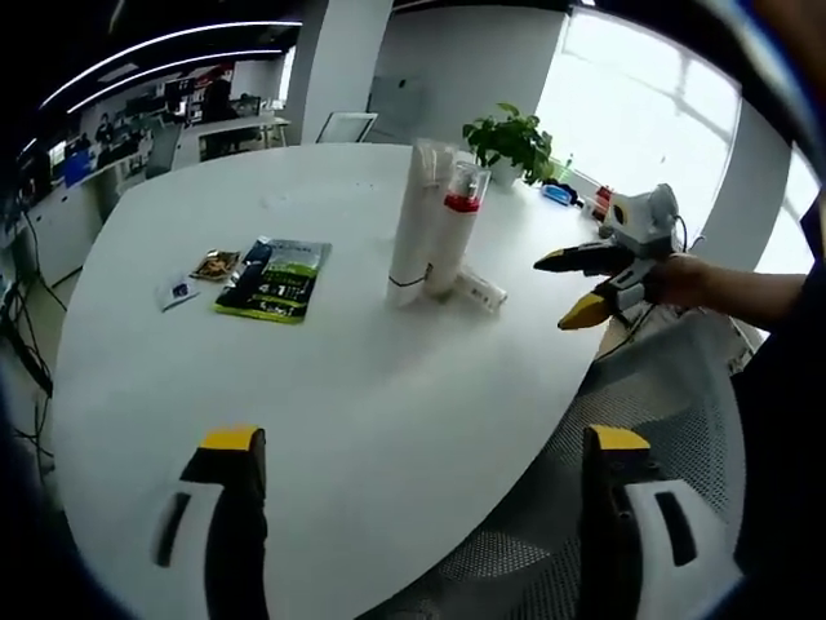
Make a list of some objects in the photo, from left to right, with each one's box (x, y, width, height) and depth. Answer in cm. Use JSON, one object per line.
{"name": "small white packet", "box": [454, 265, 53, 49], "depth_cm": 35.0}
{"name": "green potted plant", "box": [462, 103, 92, 84], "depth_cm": 82.7}
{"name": "blue object", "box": [541, 185, 31, 20], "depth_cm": 110.0}
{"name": "red bottle", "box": [594, 186, 19, 36], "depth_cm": 110.6}

